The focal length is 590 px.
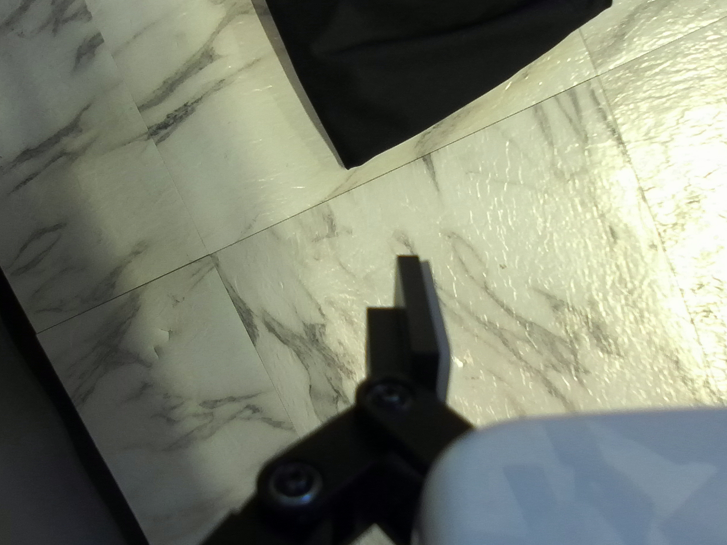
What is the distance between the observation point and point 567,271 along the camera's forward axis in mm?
449

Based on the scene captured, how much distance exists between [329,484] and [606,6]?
416mm

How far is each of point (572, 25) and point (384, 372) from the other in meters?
0.367

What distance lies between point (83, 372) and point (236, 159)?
207mm

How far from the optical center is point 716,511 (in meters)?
0.070

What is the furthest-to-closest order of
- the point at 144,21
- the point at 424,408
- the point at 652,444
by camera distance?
the point at 144,21 → the point at 424,408 → the point at 652,444

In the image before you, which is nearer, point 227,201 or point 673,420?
point 673,420

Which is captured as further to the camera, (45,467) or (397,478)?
(45,467)

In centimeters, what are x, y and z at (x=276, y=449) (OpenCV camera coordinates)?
(-6.8, 13.9, 47.4)

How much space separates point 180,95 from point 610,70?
0.303m

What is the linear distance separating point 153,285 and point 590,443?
42.7 centimetres

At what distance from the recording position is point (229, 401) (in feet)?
1.545

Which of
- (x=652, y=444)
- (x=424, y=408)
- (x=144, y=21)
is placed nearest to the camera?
(x=652, y=444)

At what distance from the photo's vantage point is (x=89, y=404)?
0.475 meters

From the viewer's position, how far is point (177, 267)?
459 millimetres

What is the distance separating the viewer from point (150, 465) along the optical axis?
1.572 feet

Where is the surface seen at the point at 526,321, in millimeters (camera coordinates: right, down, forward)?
(121, 37, 456)

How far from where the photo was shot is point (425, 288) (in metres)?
0.132

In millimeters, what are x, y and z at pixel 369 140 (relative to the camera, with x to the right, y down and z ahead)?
(4, -91, 425)

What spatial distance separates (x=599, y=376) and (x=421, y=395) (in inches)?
15.52

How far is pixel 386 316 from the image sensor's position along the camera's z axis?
13.6cm

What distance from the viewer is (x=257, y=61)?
437mm
